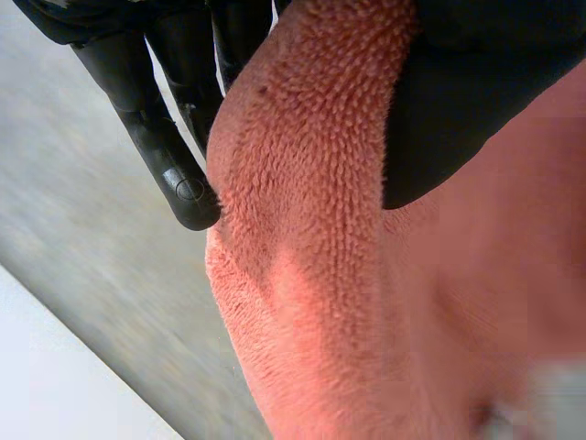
the depth at the spot at (123, 373) in inches? 23.1
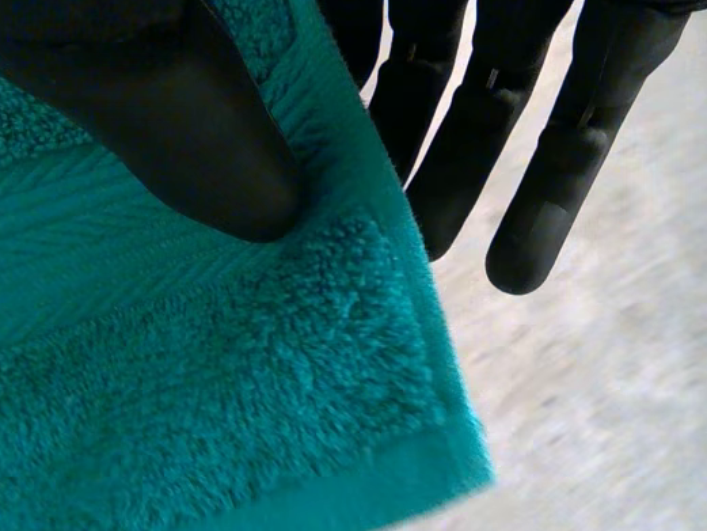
the depth at the spot at (582, 333) in inches? 28.3
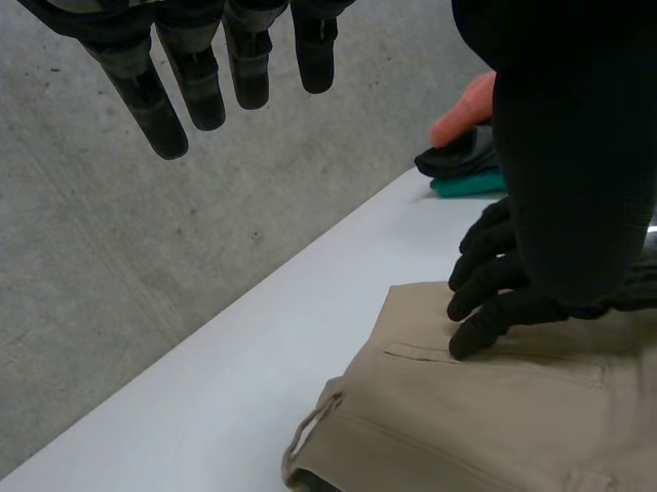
the depth at the spot at (395, 255) in inches? 22.0
